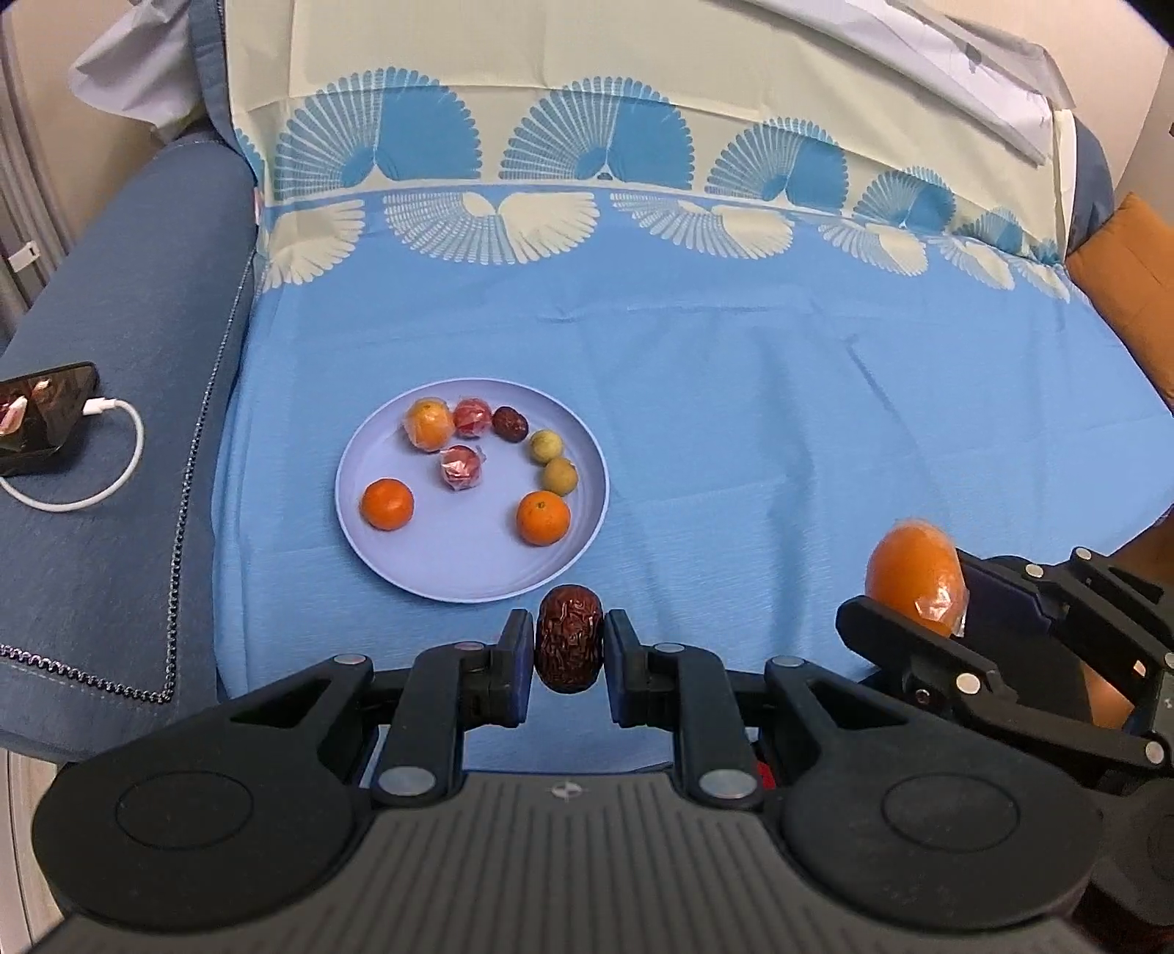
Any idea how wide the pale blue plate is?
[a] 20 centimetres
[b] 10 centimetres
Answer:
a
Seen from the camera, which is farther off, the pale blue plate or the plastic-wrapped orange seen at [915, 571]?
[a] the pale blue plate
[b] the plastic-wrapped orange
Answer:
a
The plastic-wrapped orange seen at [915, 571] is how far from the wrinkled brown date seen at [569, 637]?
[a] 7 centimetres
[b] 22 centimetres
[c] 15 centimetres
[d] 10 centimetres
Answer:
d
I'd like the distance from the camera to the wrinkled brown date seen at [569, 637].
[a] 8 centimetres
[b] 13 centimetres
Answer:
b
